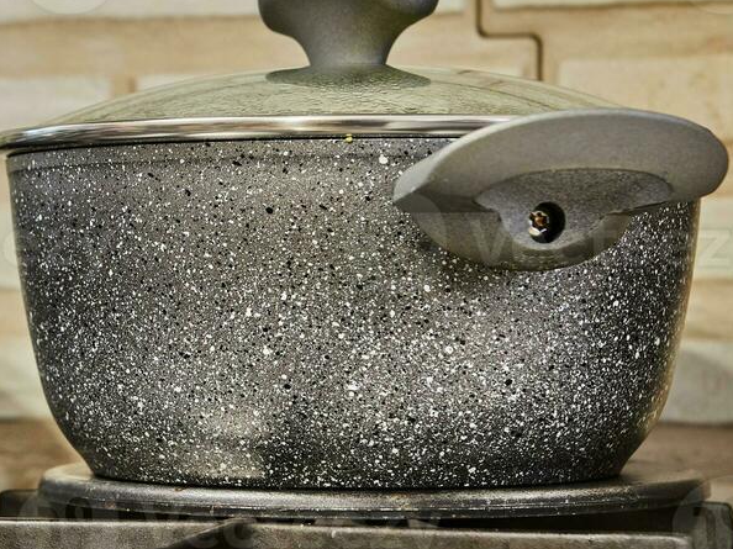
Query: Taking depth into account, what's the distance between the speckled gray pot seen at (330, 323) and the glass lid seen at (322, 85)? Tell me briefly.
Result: Roughly 7.5 cm.
